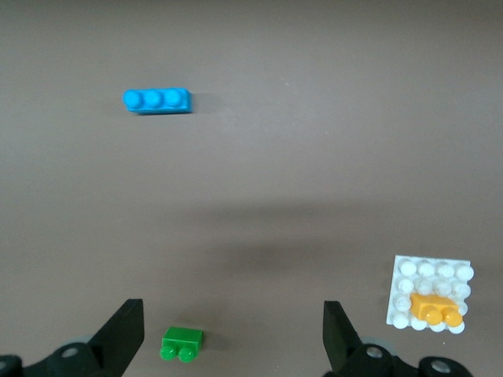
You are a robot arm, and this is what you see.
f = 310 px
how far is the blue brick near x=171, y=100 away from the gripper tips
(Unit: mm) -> The gap is 377 millimeters.
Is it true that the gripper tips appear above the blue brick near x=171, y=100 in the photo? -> No.
